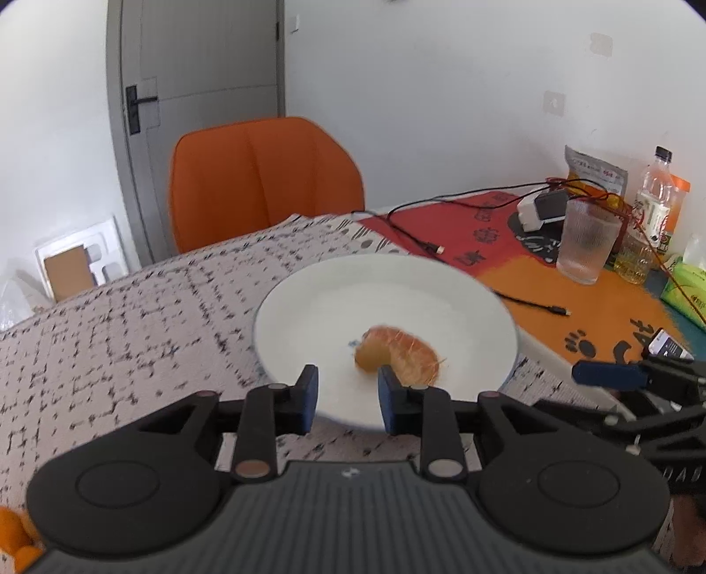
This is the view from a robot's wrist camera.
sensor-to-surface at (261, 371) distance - 9.9 inches
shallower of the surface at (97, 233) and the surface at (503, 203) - the surface at (503, 203)
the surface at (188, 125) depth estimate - 49.9 inches
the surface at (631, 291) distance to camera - 14.5 inches
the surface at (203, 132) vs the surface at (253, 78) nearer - the surface at (203, 132)
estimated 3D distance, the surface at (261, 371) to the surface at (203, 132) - 23.8 inches
